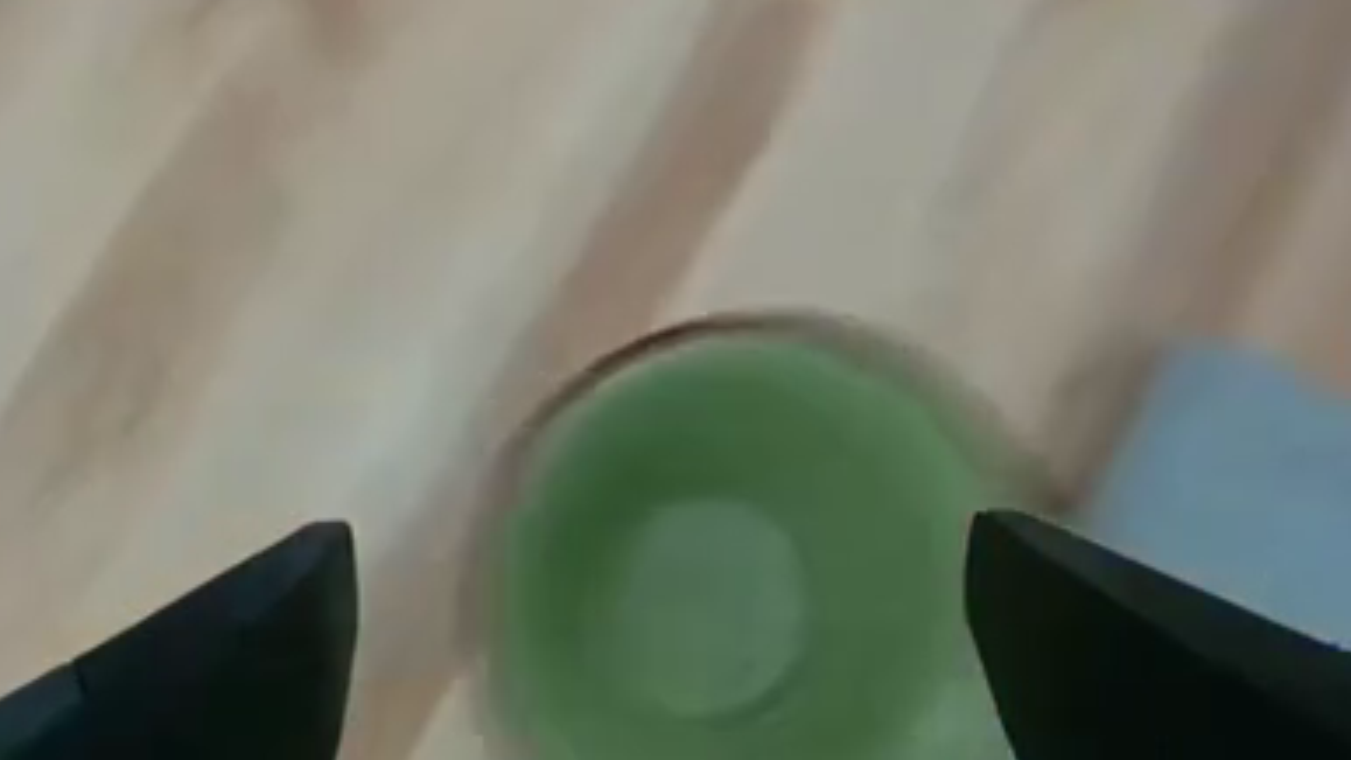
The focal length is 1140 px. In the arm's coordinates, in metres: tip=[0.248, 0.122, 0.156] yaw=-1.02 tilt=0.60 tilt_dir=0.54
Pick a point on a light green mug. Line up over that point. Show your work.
Light green mug: pixel (726, 600)
Where the gripper would land: (617, 598)
Gap right in the picture ≈ 0.016 m
Gap up in the picture ≈ -0.001 m
Picture right, in the arm's axes = (cos(yaw), sin(yaw)) = (cos(-1.02), sin(-1.02)) = (0.523, -0.852)
Picture up, in the arm's axes = (-sin(yaw), cos(yaw)) = (0.852, 0.523)
Move = gap right · picture right + gap up · picture up = 0.016 · (0.523, -0.852) + (-0.001) · (0.852, 0.523) = (0.008, -0.014) m
New position = tip + move = (0.248, 0.122) + (0.008, -0.014) = (0.256, 0.108) m
Length of the move = √(0.008² + (-0.014)²) = 0.016 m
Already lined up (within 0.02 m)? 0.016 < 0.02, so yes
